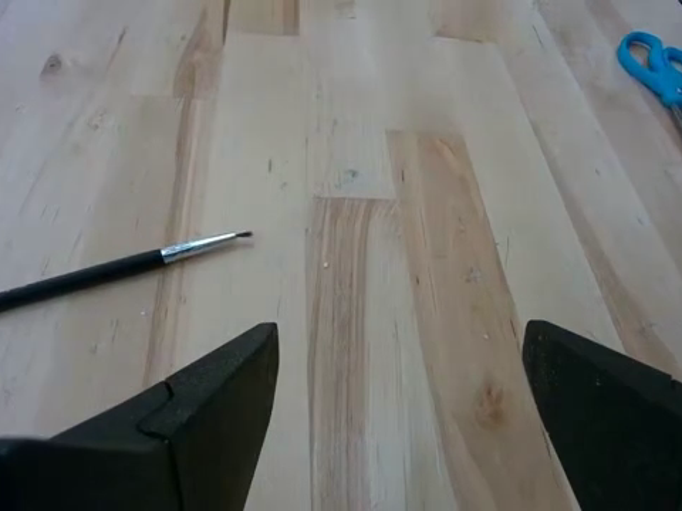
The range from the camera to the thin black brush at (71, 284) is 0.169 metres.
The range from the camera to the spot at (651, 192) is 0.235 metres.
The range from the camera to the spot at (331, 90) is 0.252 metres.
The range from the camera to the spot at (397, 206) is 0.211 metres.
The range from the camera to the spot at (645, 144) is 0.258 metres.
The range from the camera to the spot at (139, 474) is 0.053 metres.
